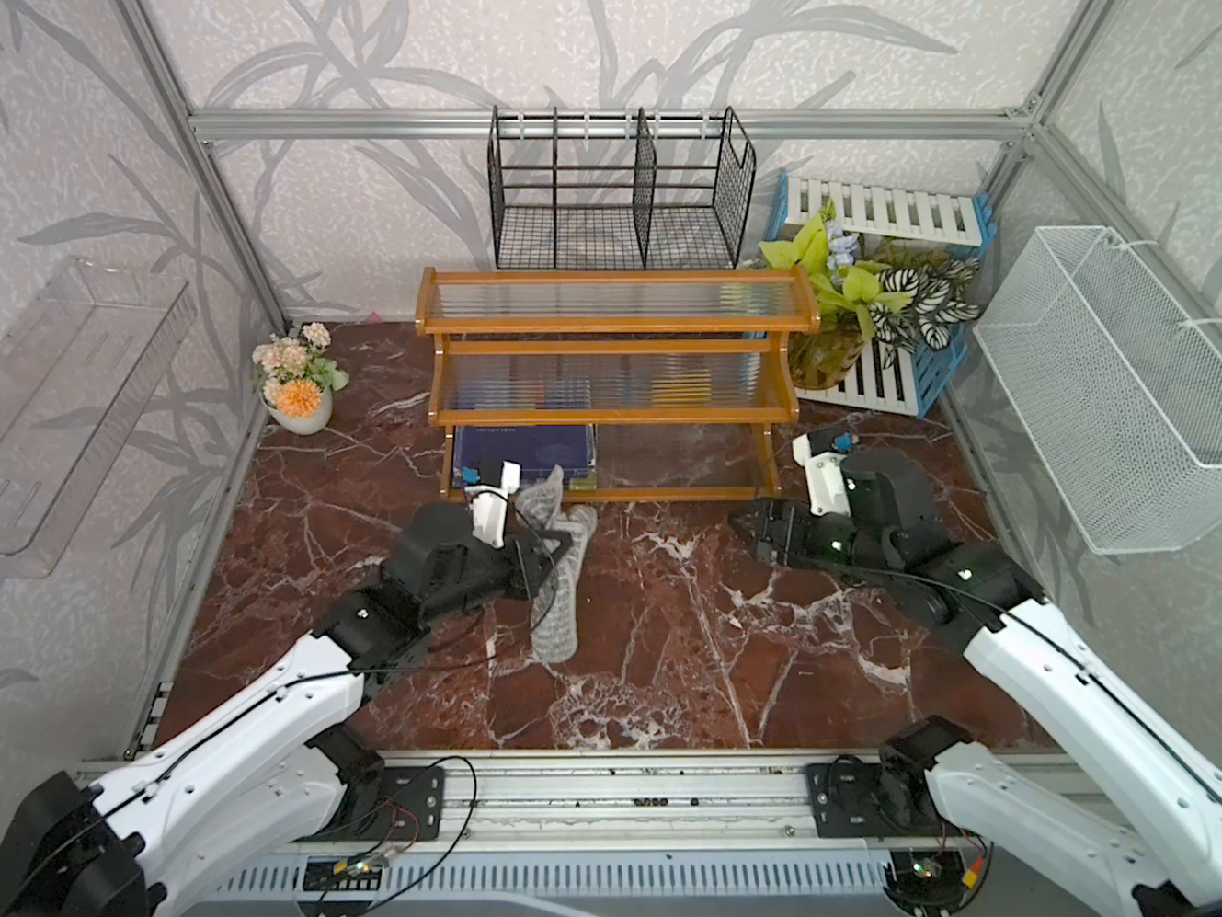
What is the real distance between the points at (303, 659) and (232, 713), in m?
0.064
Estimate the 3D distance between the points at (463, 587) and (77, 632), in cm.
49.3
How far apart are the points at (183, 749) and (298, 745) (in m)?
0.088
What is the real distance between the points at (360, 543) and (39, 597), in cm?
35.9
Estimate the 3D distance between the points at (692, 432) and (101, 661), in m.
0.842
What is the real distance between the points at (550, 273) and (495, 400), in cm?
26.0
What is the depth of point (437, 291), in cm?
89.1
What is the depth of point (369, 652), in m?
0.562
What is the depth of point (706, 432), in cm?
108.6
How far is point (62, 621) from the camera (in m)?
0.755
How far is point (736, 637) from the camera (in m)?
0.875
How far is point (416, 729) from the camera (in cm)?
80.6
